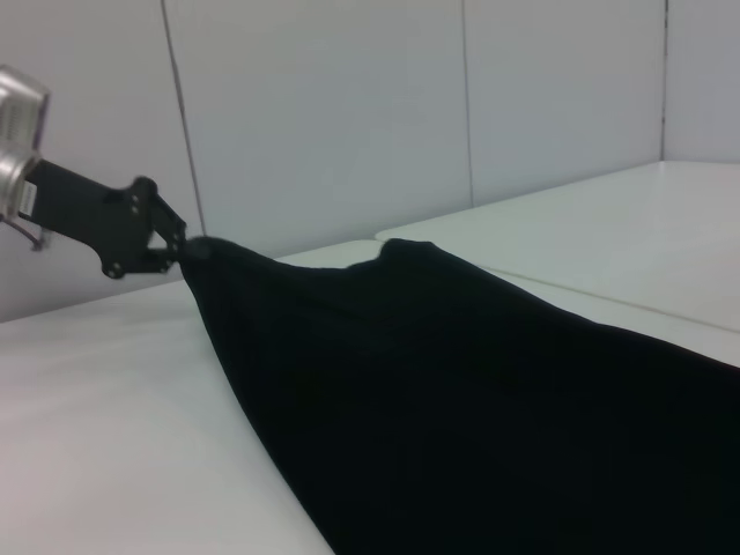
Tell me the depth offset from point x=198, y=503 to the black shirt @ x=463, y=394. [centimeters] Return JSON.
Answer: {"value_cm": 8.3}
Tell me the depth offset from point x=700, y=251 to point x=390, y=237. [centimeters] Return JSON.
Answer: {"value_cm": 20.9}
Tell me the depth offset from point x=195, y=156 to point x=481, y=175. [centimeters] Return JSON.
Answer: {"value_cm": 22.1}
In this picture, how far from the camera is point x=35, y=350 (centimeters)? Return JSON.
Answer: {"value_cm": 59.3}
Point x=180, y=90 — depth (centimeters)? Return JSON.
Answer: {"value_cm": 76.0}
